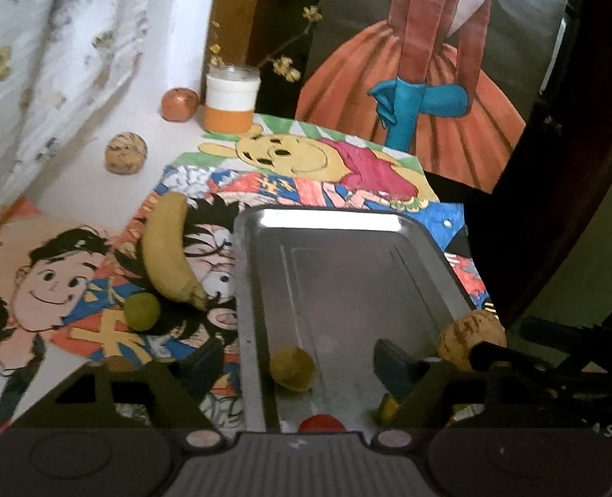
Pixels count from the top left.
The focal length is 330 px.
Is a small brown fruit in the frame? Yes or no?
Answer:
Yes
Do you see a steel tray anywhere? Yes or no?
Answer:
Yes
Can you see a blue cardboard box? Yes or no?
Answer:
No
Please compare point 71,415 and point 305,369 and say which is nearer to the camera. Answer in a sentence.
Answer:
Point 71,415 and point 305,369 differ in depth, and the closer of them is point 71,415.
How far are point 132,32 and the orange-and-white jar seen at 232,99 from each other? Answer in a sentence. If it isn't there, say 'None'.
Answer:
Going straight from point 132,32 to the orange-and-white jar seen at 232,99 covers 18.8 centimetres.
